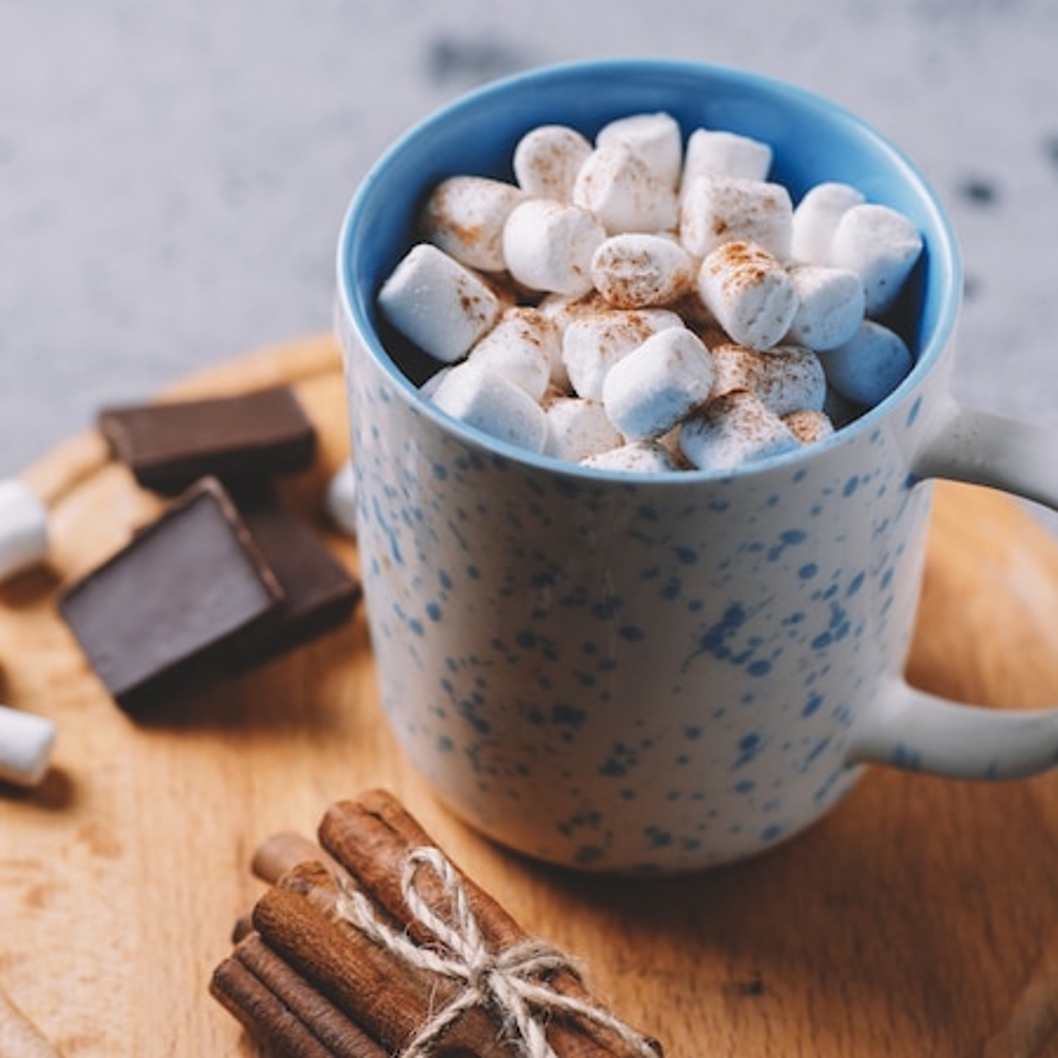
the marshmallow at (438, 304) real width - 0.5 in.
true width of the chocolate piece at (177, 600) - 0.9 in.
the chocolate piece at (177, 600)–the jute string knot at (492, 993) distance - 3.8 in.
